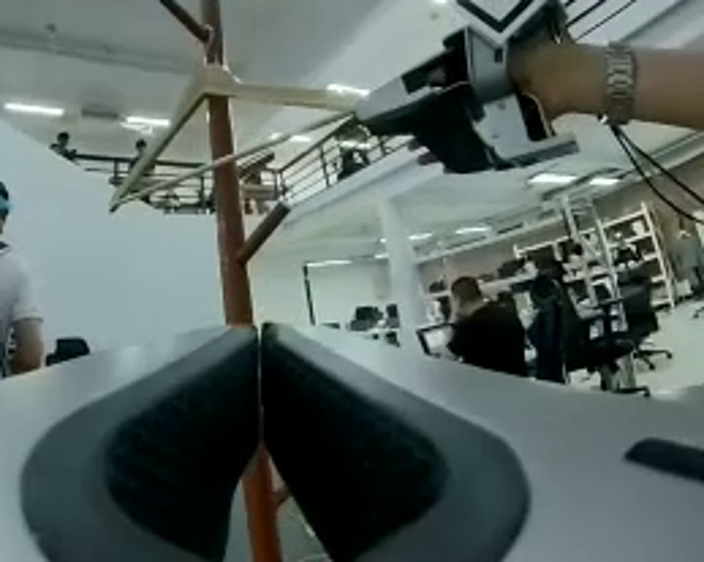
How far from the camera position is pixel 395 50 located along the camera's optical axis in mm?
7255

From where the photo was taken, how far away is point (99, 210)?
4.163 m

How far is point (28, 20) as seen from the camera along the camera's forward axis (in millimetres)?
4350

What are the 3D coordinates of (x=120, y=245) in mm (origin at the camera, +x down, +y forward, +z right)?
(-276, 4327, -2633)

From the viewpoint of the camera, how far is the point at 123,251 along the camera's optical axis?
435.2 cm

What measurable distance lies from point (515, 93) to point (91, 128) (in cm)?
970.1

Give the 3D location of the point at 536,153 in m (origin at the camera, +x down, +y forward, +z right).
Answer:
(-0.090, 0.306, 0.146)

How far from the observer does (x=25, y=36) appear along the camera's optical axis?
464.1 centimetres

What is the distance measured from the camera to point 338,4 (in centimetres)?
591.2

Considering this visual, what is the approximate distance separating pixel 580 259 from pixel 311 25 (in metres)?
5.701

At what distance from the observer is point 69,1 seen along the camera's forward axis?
14.086 ft

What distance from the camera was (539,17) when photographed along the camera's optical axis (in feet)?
0.911

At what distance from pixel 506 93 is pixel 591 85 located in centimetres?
8.0

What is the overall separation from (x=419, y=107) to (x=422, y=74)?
3.0 centimetres

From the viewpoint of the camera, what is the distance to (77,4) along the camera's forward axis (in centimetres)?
439.9

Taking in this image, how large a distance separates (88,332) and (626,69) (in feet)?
15.856

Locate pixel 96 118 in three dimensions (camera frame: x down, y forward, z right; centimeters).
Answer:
(-323.6, 723.3, -549.3)
